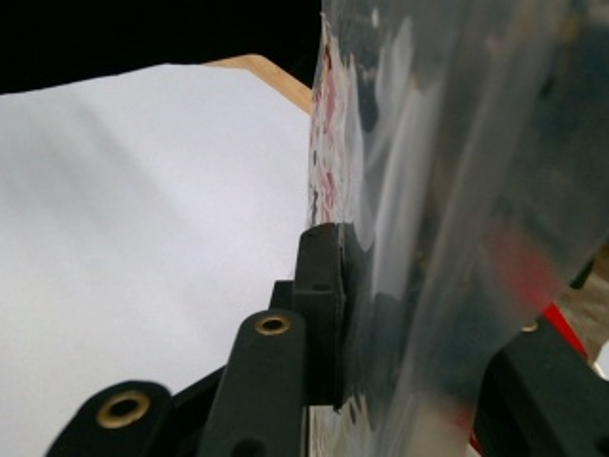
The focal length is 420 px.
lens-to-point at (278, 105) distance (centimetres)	61.6
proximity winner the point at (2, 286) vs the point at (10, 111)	point at (2, 286)
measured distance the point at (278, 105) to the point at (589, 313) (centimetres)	49.3
